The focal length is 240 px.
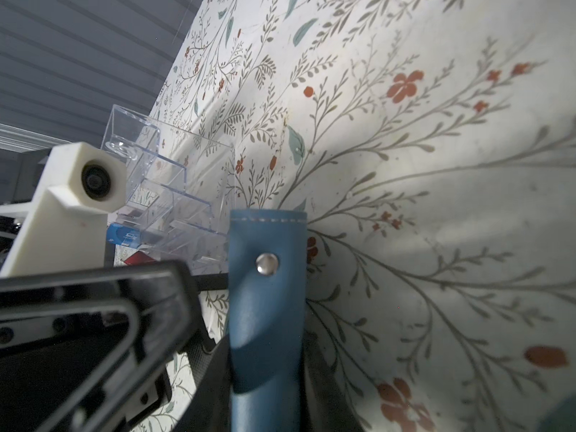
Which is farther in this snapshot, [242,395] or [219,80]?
[219,80]

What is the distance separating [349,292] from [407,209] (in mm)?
46

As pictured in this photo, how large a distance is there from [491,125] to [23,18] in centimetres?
65.0

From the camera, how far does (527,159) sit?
83 mm

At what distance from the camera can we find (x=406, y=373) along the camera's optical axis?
10.0 centimetres

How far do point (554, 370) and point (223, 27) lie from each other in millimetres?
358

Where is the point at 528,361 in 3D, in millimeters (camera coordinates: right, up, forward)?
(70, -40, 78)

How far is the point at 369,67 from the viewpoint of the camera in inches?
5.10

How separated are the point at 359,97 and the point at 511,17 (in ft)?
0.19

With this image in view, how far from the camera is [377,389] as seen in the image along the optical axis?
0.352 ft

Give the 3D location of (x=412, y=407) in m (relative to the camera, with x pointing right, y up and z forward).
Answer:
(0.047, -0.068, 0.097)

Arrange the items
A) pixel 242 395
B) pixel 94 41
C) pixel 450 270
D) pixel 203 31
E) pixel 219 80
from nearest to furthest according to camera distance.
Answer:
1. pixel 242 395
2. pixel 450 270
3. pixel 219 80
4. pixel 203 31
5. pixel 94 41

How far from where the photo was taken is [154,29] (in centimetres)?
42.2

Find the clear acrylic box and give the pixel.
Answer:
[167,179]

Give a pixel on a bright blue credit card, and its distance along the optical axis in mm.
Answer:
(122, 235), 267 mm

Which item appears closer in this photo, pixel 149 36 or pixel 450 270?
pixel 450 270

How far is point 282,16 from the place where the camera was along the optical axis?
194 millimetres

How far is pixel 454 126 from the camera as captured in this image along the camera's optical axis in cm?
9.9

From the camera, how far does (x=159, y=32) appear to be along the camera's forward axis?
1.403 ft
